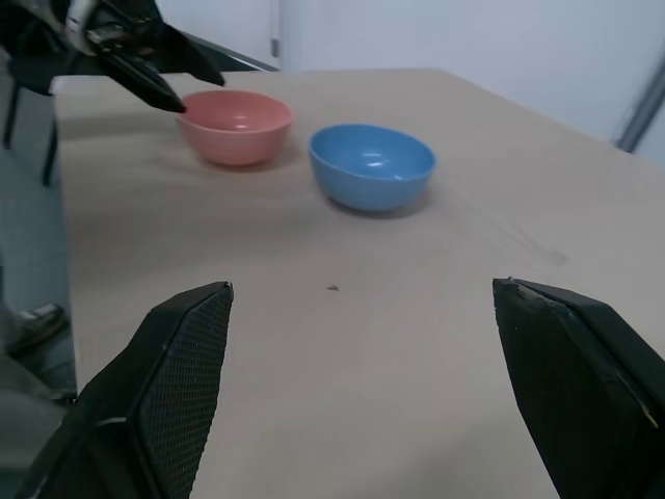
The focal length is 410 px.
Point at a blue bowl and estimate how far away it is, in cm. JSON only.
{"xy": [372, 164], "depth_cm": 45.0}
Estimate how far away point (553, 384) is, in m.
0.074
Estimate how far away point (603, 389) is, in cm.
6.1
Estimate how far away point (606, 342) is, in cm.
6.5
